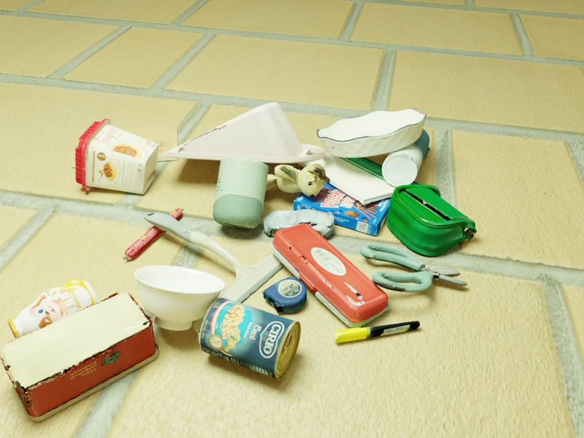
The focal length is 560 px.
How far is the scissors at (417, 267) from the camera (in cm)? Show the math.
Edge pixels: (363, 256), (465, 282)
Physical size across the line of sight ≈ 15.8 cm
Size in the image = √((465 - 363)² + (282 - 256)²) = 105 px
Distance from the camera = focal length · physical size / size in the image = 560 · 15.8 / 105 = 84.3 cm
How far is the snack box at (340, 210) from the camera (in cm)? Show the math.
Edge pixels: (294, 199), (384, 221)
Physical size across the line of sight ≈ 16.4 cm
Size in the image = √((384 - 294)² + (221 - 199)²) = 93 px
Distance from the camera = focal length · physical size / size in the image = 560 · 16.4 / 93 = 98.8 cm
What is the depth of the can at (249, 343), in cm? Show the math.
Edge pixels: (203, 320), (295, 353)
Physical size across the line of sight ≈ 12.5 cm
Size in the image = √((295 - 203)² + (353 - 320)²) = 98 px
Distance from the camera = focal length · physical size / size in the image = 560 · 12.5 / 98 = 71.4 cm
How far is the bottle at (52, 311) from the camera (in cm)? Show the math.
Edge pixels: (8, 325), (92, 287)
Physical size across the line of sight ≈ 12.2 cm
Size in the image = √((92 - 8)² + (325 - 287)²) = 92 px
Distance from the camera = focal length · physical size / size in the image = 560 · 12.2 / 92 = 74.3 cm
